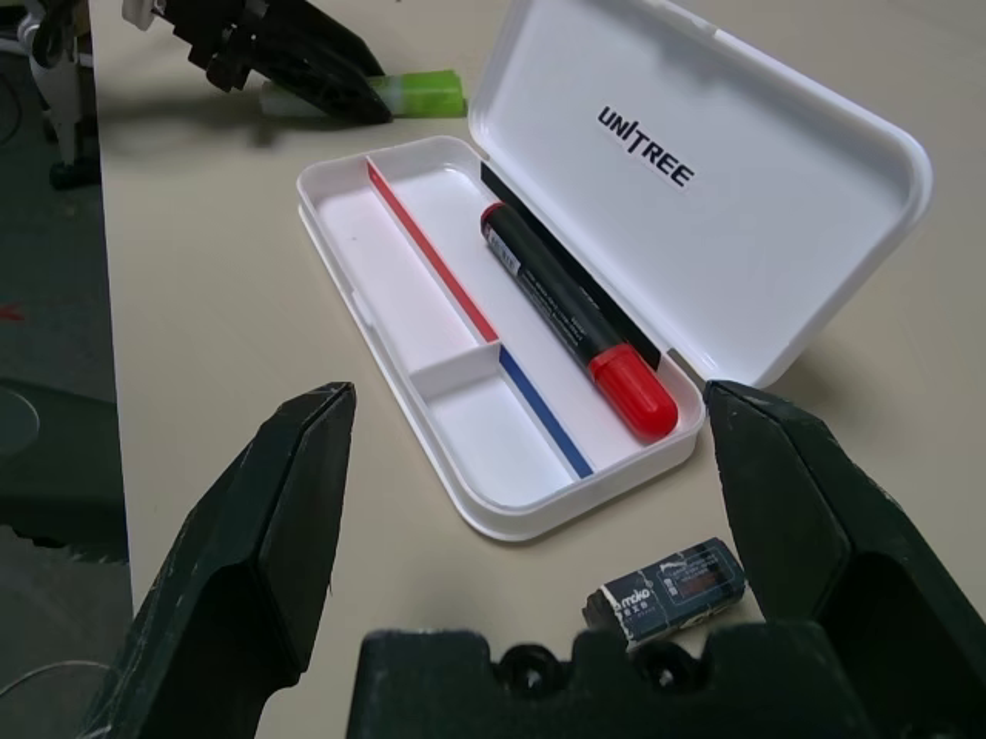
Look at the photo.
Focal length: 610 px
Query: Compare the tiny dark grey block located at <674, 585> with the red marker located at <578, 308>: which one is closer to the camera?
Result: The tiny dark grey block.
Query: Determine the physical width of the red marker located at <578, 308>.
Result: 1.7 cm.
